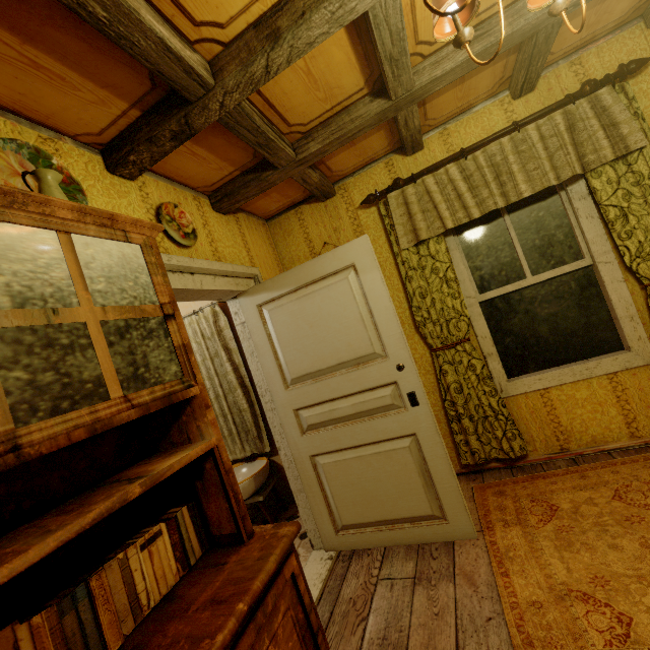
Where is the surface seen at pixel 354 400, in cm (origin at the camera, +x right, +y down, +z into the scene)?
(21, 53, 230)

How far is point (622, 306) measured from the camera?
2398mm

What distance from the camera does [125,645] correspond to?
0.88 meters

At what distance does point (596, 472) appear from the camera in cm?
231

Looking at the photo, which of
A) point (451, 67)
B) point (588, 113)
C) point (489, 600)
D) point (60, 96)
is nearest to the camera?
point (60, 96)

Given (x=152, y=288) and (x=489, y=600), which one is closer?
(x=152, y=288)

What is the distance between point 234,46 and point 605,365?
313 centimetres

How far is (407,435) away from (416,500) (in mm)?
447

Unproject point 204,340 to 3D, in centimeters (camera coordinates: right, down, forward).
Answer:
(-135, 18, 364)

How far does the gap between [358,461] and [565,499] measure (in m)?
1.39

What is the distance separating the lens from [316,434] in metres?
2.42

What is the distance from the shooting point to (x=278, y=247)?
3.35 metres

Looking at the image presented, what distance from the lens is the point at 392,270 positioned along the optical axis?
297cm

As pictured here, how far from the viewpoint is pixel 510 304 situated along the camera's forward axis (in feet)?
9.00

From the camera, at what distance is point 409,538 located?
7.33ft

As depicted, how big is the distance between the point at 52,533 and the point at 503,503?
2618 millimetres

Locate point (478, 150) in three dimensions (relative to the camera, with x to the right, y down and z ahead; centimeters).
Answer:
(119, -135, 251)

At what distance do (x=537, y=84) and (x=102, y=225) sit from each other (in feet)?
10.2

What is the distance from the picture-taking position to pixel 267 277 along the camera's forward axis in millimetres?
2986

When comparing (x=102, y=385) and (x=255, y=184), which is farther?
(x=255, y=184)

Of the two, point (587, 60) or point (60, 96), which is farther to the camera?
point (587, 60)

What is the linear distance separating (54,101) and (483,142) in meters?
2.68

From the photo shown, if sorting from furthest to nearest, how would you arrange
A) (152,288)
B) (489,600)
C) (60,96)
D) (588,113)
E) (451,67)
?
(588,113), (451,67), (489,600), (60,96), (152,288)
